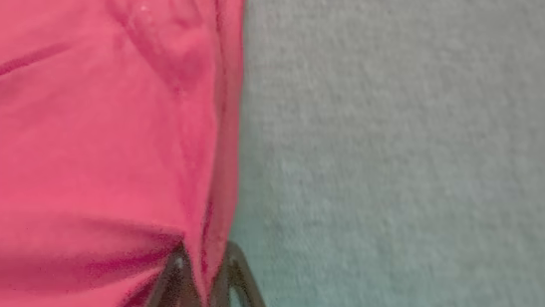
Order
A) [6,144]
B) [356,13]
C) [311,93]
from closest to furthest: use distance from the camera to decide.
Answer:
[6,144] < [311,93] < [356,13]

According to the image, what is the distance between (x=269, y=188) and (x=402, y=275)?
4.3 centimetres

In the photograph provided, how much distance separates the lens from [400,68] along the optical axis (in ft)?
0.559

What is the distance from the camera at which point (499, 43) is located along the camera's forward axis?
7.21 inches

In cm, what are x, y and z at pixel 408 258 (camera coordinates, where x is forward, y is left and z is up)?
(13.9, -3.7, -2.9)

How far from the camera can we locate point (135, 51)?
0.151m

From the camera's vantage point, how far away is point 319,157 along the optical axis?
149mm

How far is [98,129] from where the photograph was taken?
0.137 meters

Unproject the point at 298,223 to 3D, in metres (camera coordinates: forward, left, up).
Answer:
(0.138, -0.007, -0.020)

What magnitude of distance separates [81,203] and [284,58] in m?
0.080

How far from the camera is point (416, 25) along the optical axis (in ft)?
0.594

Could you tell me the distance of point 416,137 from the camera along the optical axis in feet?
0.519

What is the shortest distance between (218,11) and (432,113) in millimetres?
75

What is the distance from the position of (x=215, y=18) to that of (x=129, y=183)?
0.063 meters

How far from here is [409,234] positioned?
0.142 m

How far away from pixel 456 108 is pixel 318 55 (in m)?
0.046

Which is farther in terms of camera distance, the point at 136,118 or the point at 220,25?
the point at 220,25

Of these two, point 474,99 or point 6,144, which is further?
point 474,99

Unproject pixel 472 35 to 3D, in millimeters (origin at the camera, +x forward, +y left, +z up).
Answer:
(183, -67, 39)

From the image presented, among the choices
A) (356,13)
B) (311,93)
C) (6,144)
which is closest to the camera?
(6,144)

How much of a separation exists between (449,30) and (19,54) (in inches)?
5.55

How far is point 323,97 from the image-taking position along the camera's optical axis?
0.524ft

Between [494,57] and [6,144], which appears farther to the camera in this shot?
[494,57]
